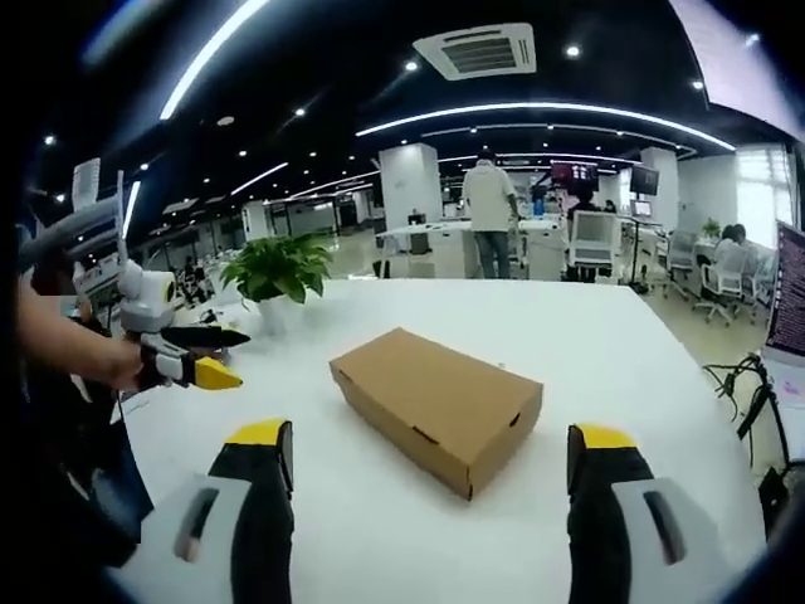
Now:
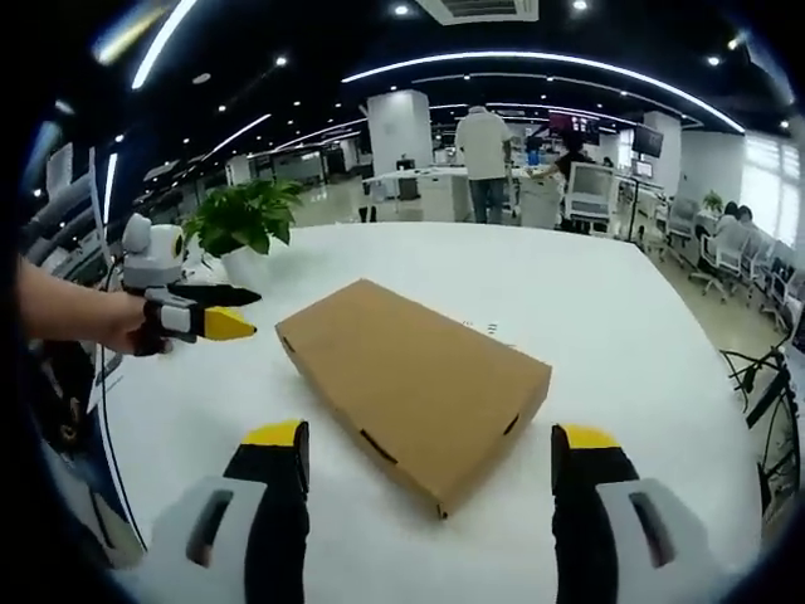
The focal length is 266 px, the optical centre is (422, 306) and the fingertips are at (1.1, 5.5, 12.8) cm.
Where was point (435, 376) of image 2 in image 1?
[459, 391]
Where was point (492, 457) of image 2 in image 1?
[506, 448]
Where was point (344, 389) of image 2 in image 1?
[395, 402]
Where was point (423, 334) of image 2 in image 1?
[449, 365]
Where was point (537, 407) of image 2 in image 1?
[534, 415]
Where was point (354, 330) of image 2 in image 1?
[397, 364]
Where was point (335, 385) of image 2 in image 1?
[388, 400]
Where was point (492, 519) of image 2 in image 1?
[507, 501]
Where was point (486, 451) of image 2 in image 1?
[497, 435]
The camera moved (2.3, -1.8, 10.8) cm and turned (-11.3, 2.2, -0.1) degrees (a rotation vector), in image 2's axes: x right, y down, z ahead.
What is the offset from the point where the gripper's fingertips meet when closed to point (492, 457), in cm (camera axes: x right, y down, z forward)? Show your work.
In image 1: (506, 448)
Lens distortion: significant, but it mostly cancels in the depth
With the camera's turn undone = (506, 448) rotated by (11.3, -2.2, 0.1) degrees = (489, 385)
Shift in y = 385 - 457 = -72 px
Pixels from centre = 385 - 306 = 79 px
Depth = (focal length · move down - pixels from centre · move ahead) / shift = (266 · (-1.8) - 79 · 10.8) / (-72) = (-478.8 - 853.2) / (-72) = -1332 / (-72) = 18.5 cm
Right of the camera ≈ 5.6 cm
Down from the camera ≈ 12.2 cm
From the fingertips = (right, down, depth) - fingertips = (5.6, 12.2, 18.5) - (1.1, 5.5, 12.8) = (4.5, 6.7, 5.7) cm
Between the fingers? no
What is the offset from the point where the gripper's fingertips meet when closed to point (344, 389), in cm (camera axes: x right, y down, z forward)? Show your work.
In image 1: (395, 402)
Lens distortion: small
With the camera's turn undone = (395, 402) rotated by (11.3, -2.2, 0.1) degrees = (386, 346)
Shift in y = 346 - 389 = -43 px
Pixels from centre = 346 - 306 = 40 px
Depth = (focal length · move down - pixels from centre · move ahead) / shift = (266 · (-1.8) - 40 · 10.8) / (-43) = (-478.8 - 432) / (-43) = -910.8 / (-43) = 21.2 cm
Right of the camera ≈ -6.7 cm
Down from the camera ≈ 7.1 cm
From the fingertips = (right, down, depth) - fingertips = (-6.7, 7.1, 21.2) - (1.1, 5.5, 12.8) = (-7.8, 1.6, 8.4) cm
Between the fingers? no
